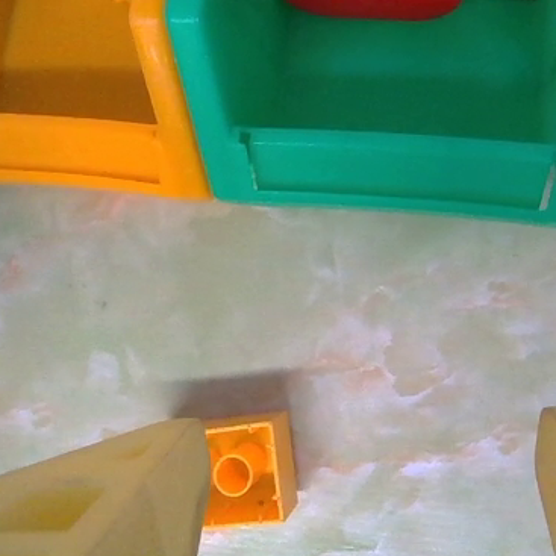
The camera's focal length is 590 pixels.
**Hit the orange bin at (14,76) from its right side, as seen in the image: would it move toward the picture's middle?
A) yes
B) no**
B)

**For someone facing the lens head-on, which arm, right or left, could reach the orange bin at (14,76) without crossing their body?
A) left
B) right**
B)

